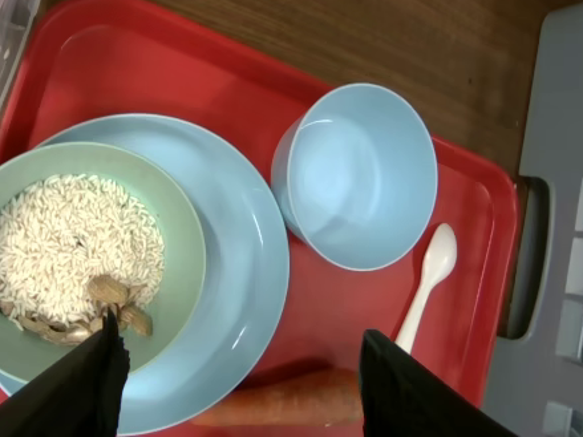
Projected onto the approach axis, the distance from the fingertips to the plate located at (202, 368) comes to 5.1 inches.
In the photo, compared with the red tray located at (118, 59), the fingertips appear lower.
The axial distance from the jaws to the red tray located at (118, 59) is 7.8 inches.
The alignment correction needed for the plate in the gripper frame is 1.0 inches to the left and 5.8 inches down.
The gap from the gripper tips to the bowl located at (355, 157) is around 10.0 inches.
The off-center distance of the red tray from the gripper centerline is 2.9 inches to the left.
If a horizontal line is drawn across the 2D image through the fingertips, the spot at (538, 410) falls below it.
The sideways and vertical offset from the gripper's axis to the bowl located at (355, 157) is 3.3 inches to the right and 1.7 inches down.
